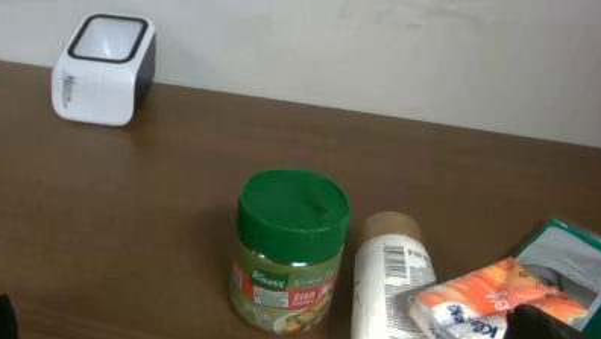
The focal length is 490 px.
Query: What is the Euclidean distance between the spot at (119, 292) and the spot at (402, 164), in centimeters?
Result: 31.5 cm
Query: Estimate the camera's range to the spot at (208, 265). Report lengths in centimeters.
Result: 35.4 cm
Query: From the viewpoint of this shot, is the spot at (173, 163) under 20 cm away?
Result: no
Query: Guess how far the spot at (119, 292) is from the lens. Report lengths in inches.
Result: 12.6 in
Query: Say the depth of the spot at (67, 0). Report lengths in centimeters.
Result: 58.2 cm
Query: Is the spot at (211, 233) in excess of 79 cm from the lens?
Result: no
